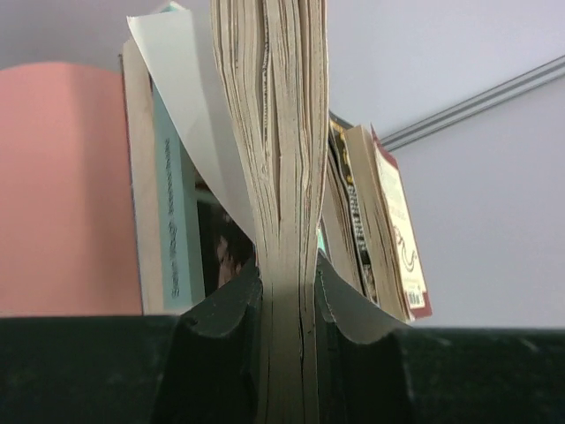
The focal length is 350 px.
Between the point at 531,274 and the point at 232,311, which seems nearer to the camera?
the point at 232,311

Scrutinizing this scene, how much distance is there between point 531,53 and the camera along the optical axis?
0.621 metres

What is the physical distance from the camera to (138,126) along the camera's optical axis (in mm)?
221

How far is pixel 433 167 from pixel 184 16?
2.415ft

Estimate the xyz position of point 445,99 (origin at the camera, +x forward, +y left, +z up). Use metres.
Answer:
(0.717, -0.332, 0.237)

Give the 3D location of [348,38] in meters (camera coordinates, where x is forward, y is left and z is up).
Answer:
(0.484, -0.087, 0.246)

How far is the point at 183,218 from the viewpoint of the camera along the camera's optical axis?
183 mm

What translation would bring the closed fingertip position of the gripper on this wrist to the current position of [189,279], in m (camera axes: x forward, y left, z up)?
(0.024, 0.050, -0.014)

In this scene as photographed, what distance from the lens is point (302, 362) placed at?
97 millimetres

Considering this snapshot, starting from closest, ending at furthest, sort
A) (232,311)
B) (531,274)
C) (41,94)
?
(232,311) < (41,94) < (531,274)

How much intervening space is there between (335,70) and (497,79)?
14.57 inches

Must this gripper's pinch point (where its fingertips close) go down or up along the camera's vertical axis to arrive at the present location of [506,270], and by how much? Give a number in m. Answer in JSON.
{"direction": "down", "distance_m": 0.097}

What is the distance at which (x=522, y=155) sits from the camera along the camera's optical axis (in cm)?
67.8

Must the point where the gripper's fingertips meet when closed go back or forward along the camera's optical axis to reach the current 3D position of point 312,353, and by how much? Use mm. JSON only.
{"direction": "back", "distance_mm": 52}

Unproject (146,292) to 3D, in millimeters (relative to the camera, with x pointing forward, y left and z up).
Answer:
(196, 80, -46)

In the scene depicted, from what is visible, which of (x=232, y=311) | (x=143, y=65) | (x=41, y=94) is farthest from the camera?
(x=143, y=65)

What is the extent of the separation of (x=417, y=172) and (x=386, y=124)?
13.3 centimetres

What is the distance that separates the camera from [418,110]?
29.32 inches

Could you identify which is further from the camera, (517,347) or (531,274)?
(531,274)

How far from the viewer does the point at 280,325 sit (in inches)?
3.93

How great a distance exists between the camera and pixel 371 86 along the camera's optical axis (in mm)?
615

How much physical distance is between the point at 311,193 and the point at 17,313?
0.153 metres

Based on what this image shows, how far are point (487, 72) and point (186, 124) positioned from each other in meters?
0.697

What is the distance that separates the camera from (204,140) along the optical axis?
150 mm

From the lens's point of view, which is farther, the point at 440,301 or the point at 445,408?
the point at 440,301

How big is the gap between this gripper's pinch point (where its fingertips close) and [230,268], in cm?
5.7
